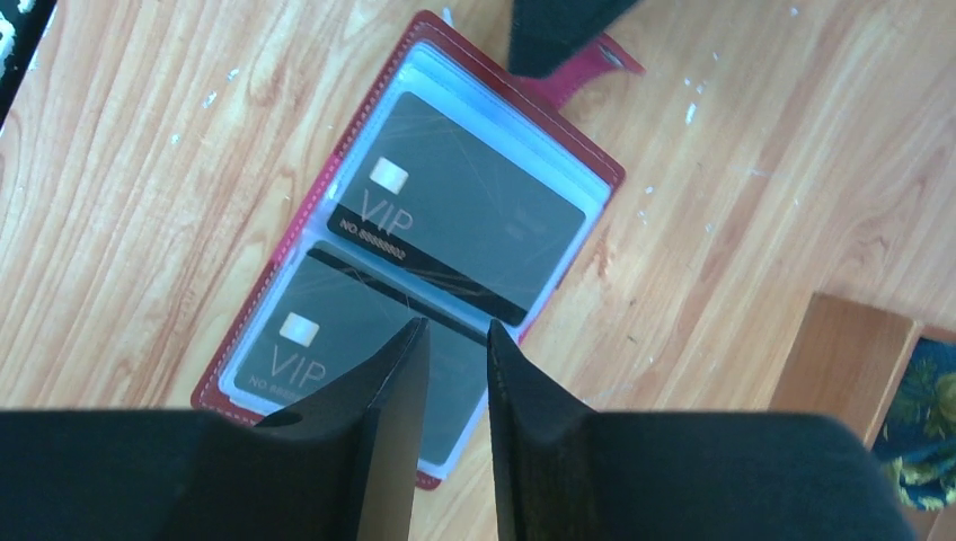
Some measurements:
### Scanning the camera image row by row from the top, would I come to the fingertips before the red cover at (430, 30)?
no

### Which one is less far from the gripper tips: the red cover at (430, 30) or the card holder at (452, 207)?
card holder

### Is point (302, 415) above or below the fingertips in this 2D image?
below

